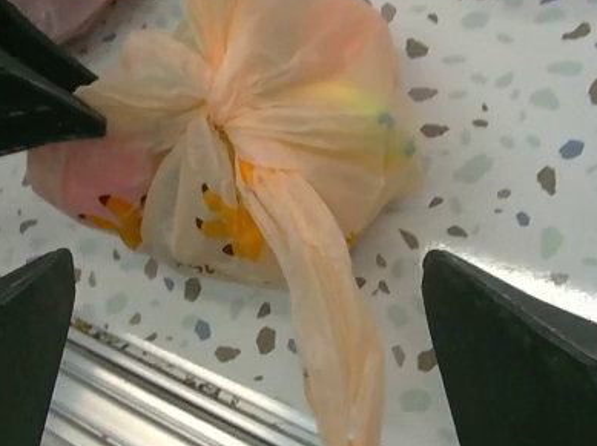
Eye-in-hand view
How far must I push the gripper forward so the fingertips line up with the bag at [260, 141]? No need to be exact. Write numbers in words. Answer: sixteen centimetres
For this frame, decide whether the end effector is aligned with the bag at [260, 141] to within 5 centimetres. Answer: no
